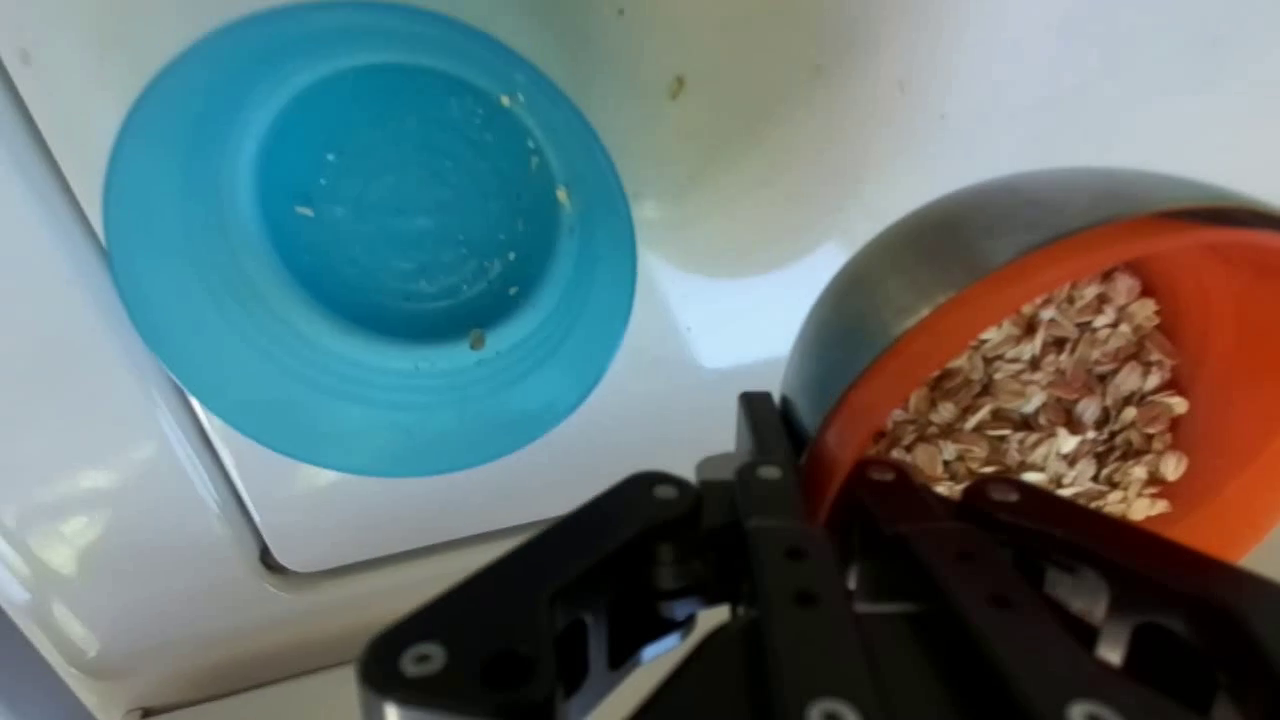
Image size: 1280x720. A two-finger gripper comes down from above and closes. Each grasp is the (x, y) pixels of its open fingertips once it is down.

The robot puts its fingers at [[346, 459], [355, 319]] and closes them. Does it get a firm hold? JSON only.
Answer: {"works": true}

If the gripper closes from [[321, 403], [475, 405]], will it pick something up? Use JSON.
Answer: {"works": false, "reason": "too_narrow"}

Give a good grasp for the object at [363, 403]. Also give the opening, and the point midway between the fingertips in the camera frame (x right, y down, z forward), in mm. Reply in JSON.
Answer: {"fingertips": [[224, 430], [368, 309]], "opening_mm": 60, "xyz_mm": [-103, 2, 216]}

